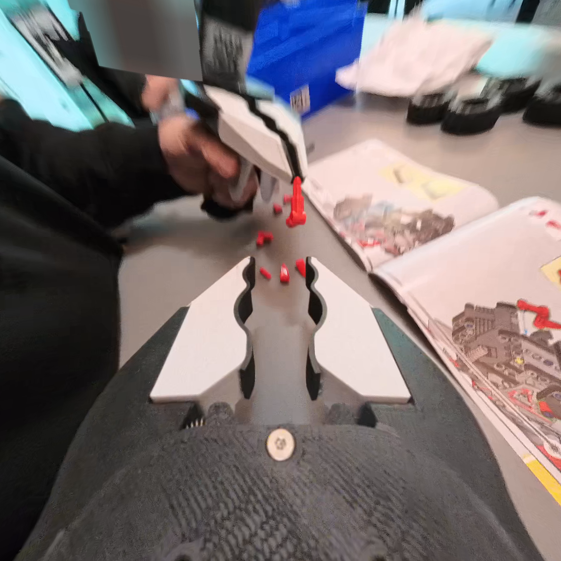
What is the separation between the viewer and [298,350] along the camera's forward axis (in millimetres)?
177

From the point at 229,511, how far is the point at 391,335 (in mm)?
65

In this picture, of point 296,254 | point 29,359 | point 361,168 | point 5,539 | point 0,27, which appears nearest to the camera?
point 5,539

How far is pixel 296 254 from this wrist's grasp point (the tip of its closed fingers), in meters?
0.088

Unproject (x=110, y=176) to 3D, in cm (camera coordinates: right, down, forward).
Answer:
(-19.1, -11.6, 26.4)

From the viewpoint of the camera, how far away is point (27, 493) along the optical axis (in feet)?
0.412

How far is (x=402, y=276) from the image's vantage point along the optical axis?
0.571 ft

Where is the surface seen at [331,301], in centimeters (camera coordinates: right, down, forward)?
(2.1, 0.9, 9.7)

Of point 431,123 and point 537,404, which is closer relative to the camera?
point 537,404

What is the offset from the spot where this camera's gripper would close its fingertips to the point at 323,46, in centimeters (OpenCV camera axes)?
(6.8, -35.2, 21.6)

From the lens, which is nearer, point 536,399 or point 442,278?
point 536,399

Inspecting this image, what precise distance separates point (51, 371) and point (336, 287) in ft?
0.625

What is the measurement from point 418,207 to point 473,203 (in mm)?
42

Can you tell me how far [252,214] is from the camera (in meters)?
0.299

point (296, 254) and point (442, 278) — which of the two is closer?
point (442, 278)

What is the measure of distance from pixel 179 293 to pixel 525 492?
271 millimetres

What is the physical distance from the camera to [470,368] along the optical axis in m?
0.141

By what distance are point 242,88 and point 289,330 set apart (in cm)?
19.8

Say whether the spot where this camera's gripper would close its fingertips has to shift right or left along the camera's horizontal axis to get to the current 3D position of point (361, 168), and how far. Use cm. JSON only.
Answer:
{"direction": "right", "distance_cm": 10.1}

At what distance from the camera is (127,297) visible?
10.30 inches

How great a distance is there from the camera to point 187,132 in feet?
0.652

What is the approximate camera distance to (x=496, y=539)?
39 millimetres

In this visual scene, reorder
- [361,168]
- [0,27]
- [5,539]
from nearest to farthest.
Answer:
[5,539]
[361,168]
[0,27]

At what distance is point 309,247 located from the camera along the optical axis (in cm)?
23.8

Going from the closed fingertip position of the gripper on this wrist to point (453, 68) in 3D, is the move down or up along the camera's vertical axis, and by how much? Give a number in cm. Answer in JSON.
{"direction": "up", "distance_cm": 31.4}

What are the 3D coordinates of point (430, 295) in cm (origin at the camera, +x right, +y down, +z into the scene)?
(10.4, 1.0, 16.3)

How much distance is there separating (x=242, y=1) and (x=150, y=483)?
0.276 meters
